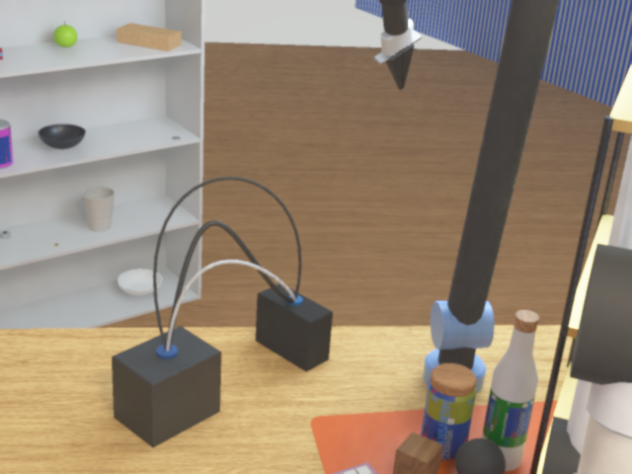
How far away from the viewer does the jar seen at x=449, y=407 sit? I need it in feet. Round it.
About 4 feet
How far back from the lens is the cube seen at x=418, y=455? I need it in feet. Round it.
About 4 feet
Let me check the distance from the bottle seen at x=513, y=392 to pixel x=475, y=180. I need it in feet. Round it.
About 1 foot
